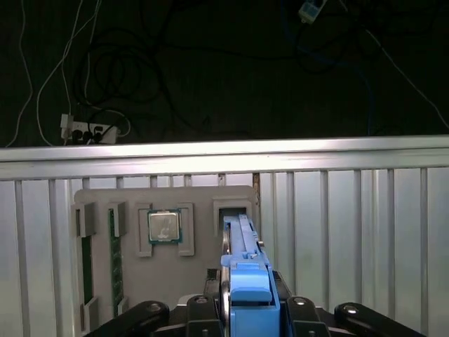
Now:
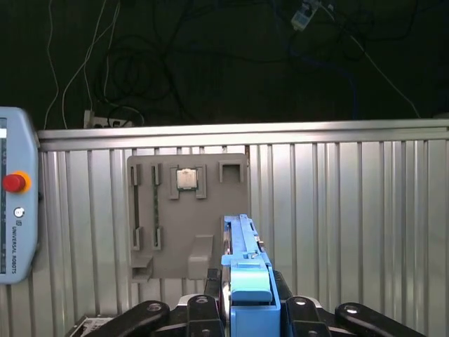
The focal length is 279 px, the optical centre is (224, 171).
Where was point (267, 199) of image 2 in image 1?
[286, 254]
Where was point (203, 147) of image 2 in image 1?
[189, 176]
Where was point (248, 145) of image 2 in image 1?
[257, 173]
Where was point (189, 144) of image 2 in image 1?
[169, 172]
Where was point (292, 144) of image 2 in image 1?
[324, 172]
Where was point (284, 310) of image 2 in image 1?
on the gripper
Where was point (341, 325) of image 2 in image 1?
on the gripper
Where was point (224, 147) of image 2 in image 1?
[221, 175]
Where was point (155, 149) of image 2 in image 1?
[117, 179]
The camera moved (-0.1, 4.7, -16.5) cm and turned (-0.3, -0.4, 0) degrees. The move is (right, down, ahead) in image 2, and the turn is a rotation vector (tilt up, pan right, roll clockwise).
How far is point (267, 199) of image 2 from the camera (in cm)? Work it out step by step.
In image 1: (286, 254)
Lens distortion: small
Corrected for the turn = (286, 254) rotated by (0.3, 0.4, 0) degrees = (288, 253)
Parallax in y = 253 - 199 = 54 px
Pixels from centre = 253 - 171 = 82 px
Depth = (focal length · move down - pixels from centre · move ahead) / parallax = (279 · 4.7 - 82 · (-16.5)) / 54 = (1311.3 - (-1353)) / 54 = 2664.3 / 54 = 49.3 cm
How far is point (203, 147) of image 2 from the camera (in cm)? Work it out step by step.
In image 1: (189, 176)
Lens distortion: small
Corrected for the turn = (189, 176) rotated by (0.3, 0.4, 0) degrees = (191, 175)
Parallax in y = 175 - 147 = 28 px
Pixels from centre = 175 - 171 = 4 px
Depth = (focal length · move down - pixels from centre · move ahead) / parallax = (279 · 4.7 - 4 · (-16.5)) / 28 = (1311.3 - (-66)) / 28 = 1377.3 / 28 = 49.2 cm
